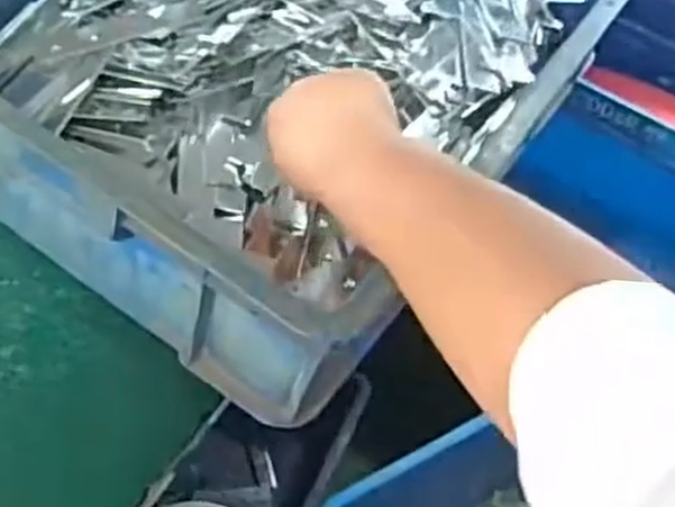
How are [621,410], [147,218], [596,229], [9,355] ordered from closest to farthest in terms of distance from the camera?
[621,410] < [147,218] < [9,355] < [596,229]

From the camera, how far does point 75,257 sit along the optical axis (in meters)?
0.573

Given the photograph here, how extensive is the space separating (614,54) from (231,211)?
3.802ft

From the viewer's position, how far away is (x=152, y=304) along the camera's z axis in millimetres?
554

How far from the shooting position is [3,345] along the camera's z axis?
1.803 feet

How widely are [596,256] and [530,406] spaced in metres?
0.097

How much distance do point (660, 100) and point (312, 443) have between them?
849 millimetres

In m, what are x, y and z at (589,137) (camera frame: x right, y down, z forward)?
(0.347, -0.166, 1.260)

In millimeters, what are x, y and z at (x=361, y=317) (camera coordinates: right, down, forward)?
(11, 33, 469)

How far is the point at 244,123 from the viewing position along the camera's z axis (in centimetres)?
70.9

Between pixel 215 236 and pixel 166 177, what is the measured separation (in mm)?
65

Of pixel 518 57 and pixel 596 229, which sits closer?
pixel 518 57

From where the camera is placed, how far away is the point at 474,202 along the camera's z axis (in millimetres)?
479

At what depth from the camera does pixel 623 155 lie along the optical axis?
1239mm

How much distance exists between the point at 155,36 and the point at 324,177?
25.0cm

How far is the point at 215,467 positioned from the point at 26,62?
84.8 cm

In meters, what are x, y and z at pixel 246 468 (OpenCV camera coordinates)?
(-0.148, 0.332, 1.363)

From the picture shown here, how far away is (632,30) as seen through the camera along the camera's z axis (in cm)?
156.2

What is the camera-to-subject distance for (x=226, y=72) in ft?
2.341

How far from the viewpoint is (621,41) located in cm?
158.7

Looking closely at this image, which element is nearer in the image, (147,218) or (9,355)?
(147,218)

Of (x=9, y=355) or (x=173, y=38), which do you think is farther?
(x=173, y=38)

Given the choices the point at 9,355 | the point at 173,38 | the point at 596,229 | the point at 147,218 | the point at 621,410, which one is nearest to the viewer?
the point at 621,410
